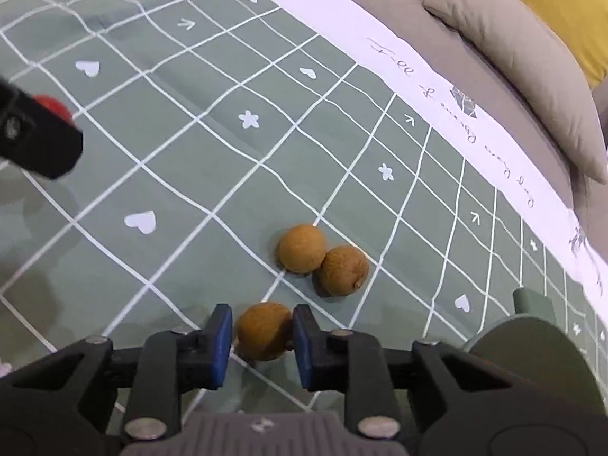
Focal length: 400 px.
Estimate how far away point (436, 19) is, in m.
0.536
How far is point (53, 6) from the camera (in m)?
0.224
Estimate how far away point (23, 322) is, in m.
0.136
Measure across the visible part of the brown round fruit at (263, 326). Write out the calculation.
Physical size ≈ 2.3 cm
Opposite edges: (263, 302), (263, 361)
Size in the image = 361 − 302 = 59 px
